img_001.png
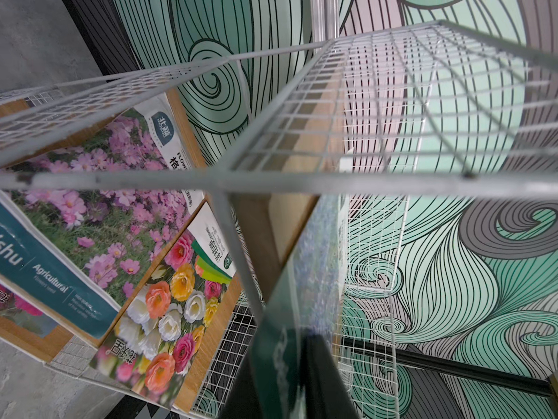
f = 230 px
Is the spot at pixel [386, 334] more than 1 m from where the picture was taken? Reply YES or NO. NO
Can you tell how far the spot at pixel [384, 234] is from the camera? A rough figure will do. approximately 0.48 m
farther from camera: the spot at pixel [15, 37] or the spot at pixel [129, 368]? the spot at pixel [15, 37]
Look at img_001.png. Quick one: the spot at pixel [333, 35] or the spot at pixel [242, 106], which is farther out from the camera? the spot at pixel [242, 106]
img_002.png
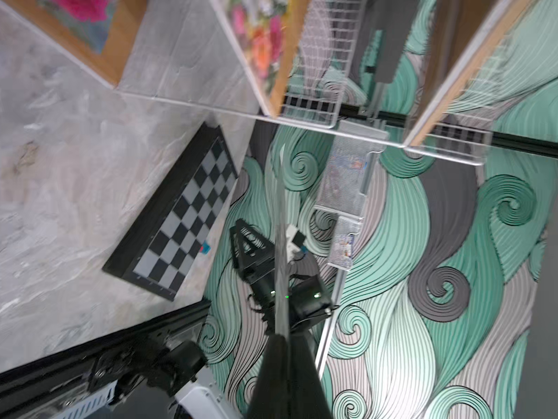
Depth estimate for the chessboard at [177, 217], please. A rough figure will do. approximately 0.50 m
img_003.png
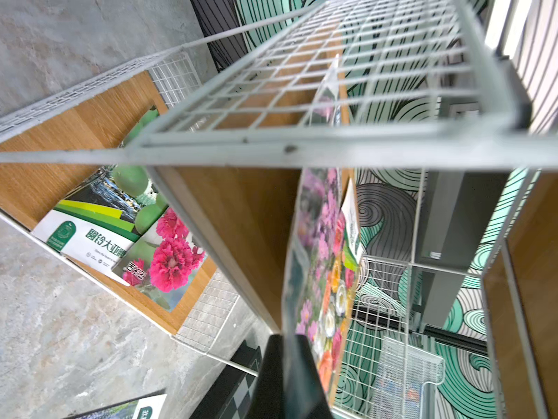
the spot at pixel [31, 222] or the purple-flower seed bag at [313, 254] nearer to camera the purple-flower seed bag at [313, 254]
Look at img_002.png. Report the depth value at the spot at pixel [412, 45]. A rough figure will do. approximately 0.54 m
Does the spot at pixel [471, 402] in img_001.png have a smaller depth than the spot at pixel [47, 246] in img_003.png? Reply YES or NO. NO
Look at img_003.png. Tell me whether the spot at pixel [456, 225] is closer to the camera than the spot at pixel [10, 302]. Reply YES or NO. NO
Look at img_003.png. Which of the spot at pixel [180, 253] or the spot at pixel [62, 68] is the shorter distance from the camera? the spot at pixel [62, 68]
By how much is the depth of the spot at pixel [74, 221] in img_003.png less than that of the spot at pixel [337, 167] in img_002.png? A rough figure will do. 0.50 m
